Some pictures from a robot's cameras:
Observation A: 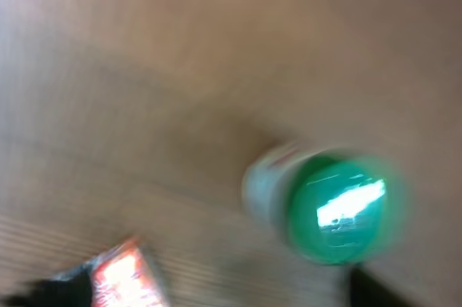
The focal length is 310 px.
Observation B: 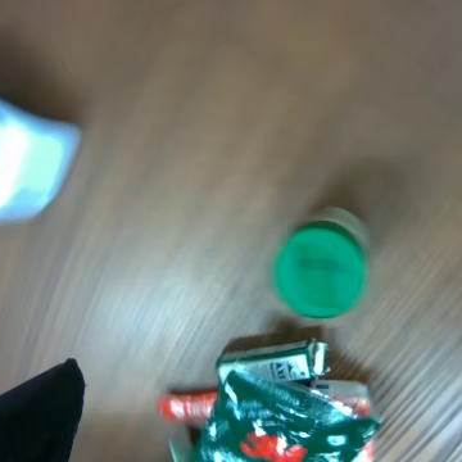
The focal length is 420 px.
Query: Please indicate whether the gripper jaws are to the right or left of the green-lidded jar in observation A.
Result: left
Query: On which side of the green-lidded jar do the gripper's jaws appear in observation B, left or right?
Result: left
